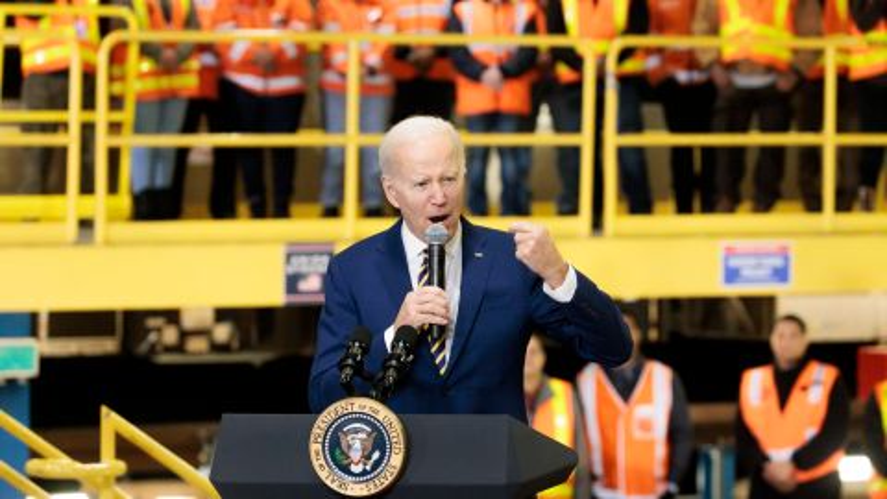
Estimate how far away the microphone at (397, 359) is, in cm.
455.3
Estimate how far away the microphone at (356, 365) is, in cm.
457.2
